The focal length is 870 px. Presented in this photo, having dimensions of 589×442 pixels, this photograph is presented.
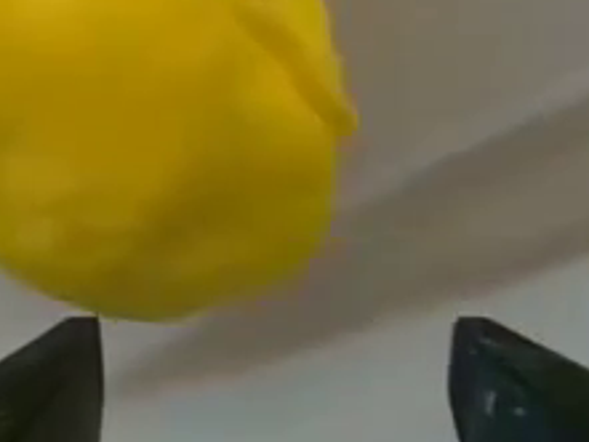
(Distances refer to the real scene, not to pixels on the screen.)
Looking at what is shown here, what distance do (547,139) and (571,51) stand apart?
14 mm

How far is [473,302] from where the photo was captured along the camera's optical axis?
151 mm

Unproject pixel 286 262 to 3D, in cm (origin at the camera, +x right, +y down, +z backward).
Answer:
(-0.1, 0.4, -9.3)

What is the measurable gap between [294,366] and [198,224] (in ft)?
0.230

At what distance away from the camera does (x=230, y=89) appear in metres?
0.079

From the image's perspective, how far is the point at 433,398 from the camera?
0.160 m

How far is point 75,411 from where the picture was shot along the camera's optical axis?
88 mm

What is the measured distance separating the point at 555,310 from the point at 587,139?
0.032m

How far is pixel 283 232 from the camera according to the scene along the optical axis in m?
0.090

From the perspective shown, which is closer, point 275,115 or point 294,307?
point 275,115

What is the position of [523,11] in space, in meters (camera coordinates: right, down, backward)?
(0.032, -0.030, -0.126)

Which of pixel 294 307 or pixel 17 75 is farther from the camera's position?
pixel 294 307

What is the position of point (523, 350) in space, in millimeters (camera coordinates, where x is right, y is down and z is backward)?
(25, 14, -98)

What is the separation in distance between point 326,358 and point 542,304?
0.038 m

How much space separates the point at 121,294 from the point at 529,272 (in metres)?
0.084

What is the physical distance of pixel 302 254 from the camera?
9.4 cm

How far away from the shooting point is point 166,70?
0.076 metres

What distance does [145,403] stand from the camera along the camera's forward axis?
148 mm

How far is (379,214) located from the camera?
13.8 cm
